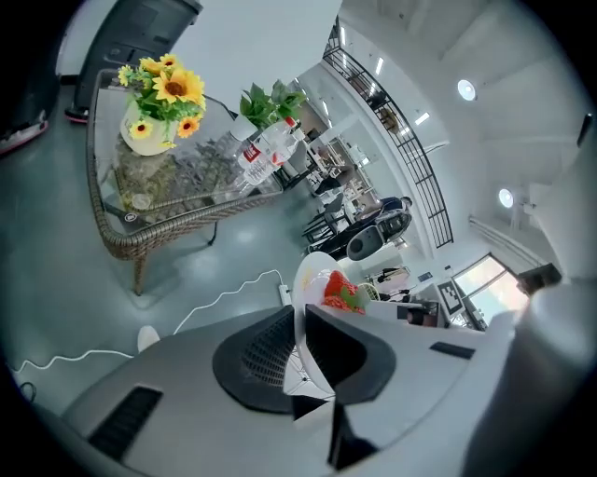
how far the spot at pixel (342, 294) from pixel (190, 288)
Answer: Approximately 2.8 feet
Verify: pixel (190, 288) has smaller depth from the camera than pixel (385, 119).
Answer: Yep
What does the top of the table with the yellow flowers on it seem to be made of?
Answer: Clear glass
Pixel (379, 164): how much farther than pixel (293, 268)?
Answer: Approximately 8.0 feet
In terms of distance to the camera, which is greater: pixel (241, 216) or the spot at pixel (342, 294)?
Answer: Pixel (241, 216)
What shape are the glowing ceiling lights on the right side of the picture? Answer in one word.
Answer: Round
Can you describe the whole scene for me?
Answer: A fisheye view from a gripper shows a bright, high-ceilinged indoor space tilted at an angle, with an upper level behind a black railing. On the left is a table holding flowers and bottles, and a white dish with something red and green on it sits near the gripper's jaws. Desks, chairs and other furniture fill the background.
